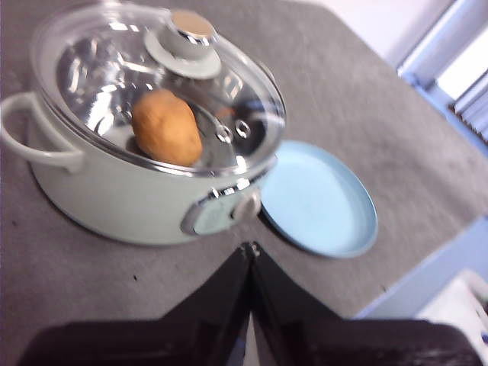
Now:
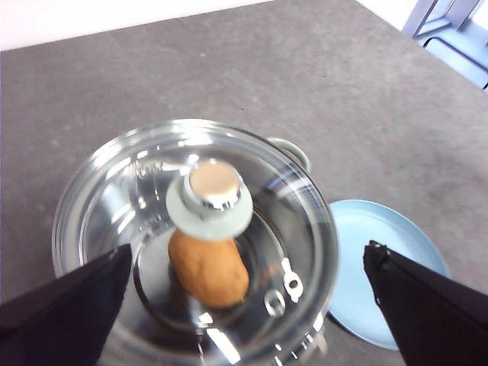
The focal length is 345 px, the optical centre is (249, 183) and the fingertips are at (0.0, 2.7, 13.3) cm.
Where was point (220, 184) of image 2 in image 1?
[197, 29]
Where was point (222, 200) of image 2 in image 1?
[196, 37]
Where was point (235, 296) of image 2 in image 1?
[187, 156]
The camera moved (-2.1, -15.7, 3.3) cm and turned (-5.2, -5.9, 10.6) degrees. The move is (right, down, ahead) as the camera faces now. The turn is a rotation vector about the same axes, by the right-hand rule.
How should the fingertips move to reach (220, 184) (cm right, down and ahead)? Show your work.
Same point in image 1: (197, 29)
Lens distortion: small
Without the rotation = (197, 29) rotated by (5.2, 5.9, -10.6) degrees = (200, 2)
Shift in y = 2 - 184 = -182 px
Pixels from centre = 2 - 183 = -181 px
Depth = (focal length × move down - pixels from centre × move ahead) / shift = (345 × (-15.7) - (-181) × 3.3) / (-182) = (-5416.5 - (-597.3)) / (-182) = -4819.2 / (-182) = 26.5 cm
Right of the camera = (x - centre x) × depth / focal length = (220 - 249) × 26.5 / 345 = -2.2 cm
Down from the camera = (y - centre y) × depth / focal length = (184 - 183) × 26.5 / 345 = 0.1 cm
Offset = (right, down, depth) - fingertips = (-2.2, 0.1, 26.5) - (0.0, 2.7, 13.3) = (-2.2, -2.6, 13.2) cm
Would the fingertips close on that exact spot? no
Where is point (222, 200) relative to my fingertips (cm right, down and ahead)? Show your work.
Same point in image 1: (196, 37)
Lens distortion: small
Without the rotation = (196, 37) rotated by (5.2, 5.9, -10.6) degrees = (201, 11)
Shift in y = 11 - 200 = -189 px
Pixels from centre = 11 - 183 = -172 px
Depth = (focal length × move down - pixels from centre × move ahead) / shift = (345 × (-15.7) - (-172) × 3.3) / (-189) = (-5416.5 - (-567.6)) / (-189) = -4848.9 / (-189) = 25.7 cm
Right of the camera = (x - centre x) × depth / focal length = (222 - 249) × 25.7 / 345 = -2.0 cm
Down from the camera = (y - centre y) × depth / focal length = (200 - 183) × 25.7 / 345 = 1.3 cm
Offset = (right, down, depth) - fingertips = (-2.0, 1.3, 25.7) - (0.0, 2.7, 13.3) = (-2.0, -1.4, 12.4) cm
Would the fingertips close on that exact spot? no
